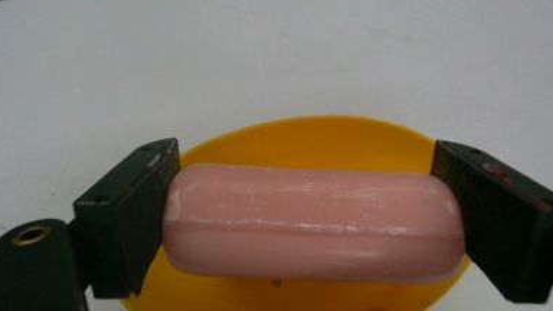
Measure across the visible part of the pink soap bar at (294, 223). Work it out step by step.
Physical span ≈ 7.2 cm
Edge pixels: (165, 217), (462, 231)
Apparent span = √((462 - 165)² + (231 - 217)²) = 297 px
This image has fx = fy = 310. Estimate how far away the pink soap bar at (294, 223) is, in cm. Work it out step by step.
Distance from the camera = focal length × physical span / apparent span = 310 × 7.2 / 297 = 7.5 cm
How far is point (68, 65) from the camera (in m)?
0.205
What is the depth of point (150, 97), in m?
0.193
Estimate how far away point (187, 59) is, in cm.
20.7
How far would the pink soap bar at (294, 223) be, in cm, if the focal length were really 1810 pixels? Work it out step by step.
Distance from the camera = focal length × physical span / apparent span = 1810 × 7.2 / 297 = 43.9 cm
